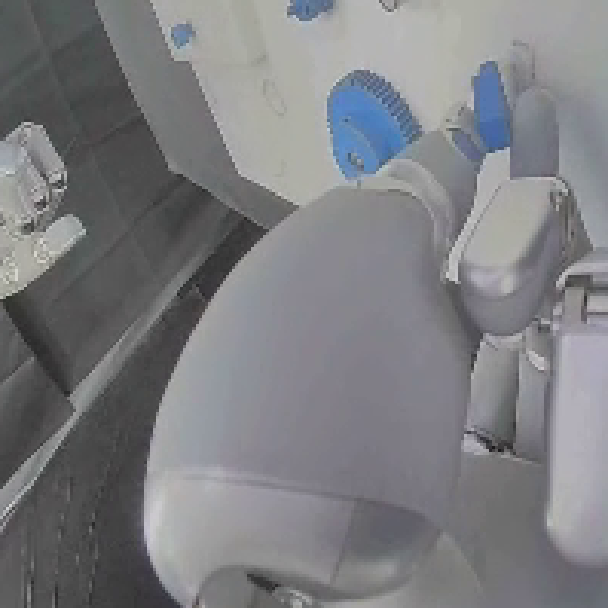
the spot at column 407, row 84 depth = 16.8 cm
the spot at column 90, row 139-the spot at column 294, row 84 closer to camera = The spot at column 294, row 84
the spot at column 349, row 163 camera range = 20.4 cm
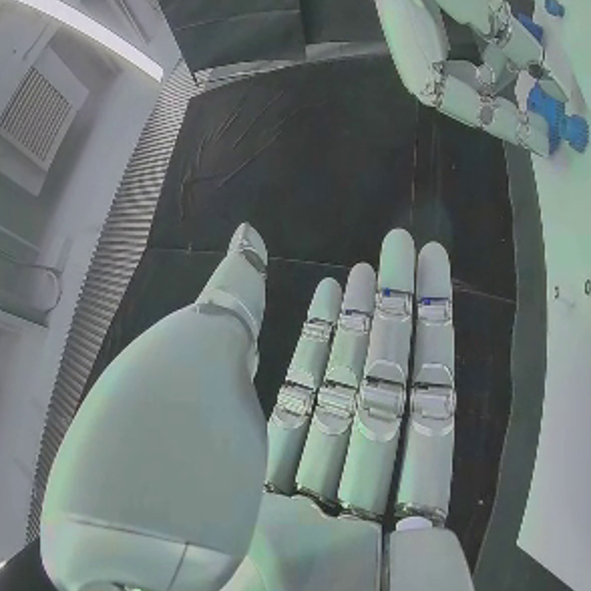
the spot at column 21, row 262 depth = 130.2 cm
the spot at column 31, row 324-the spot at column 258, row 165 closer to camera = The spot at column 258, row 165
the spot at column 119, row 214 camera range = 125.0 cm
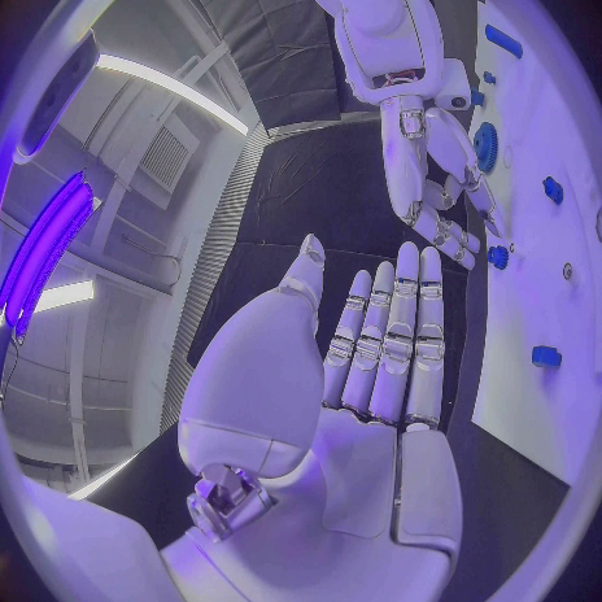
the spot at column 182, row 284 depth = 140.9 cm
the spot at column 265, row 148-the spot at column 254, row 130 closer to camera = The spot at column 265, row 148
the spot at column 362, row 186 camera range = 77.6 cm
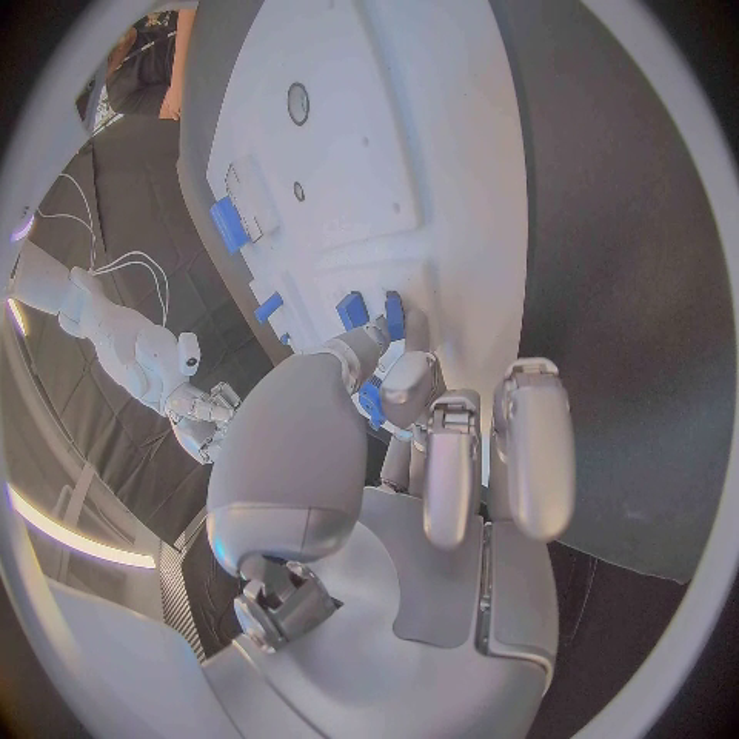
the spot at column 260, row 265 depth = 26.1 cm
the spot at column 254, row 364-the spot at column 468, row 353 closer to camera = The spot at column 468, row 353
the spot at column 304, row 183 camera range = 11.6 cm
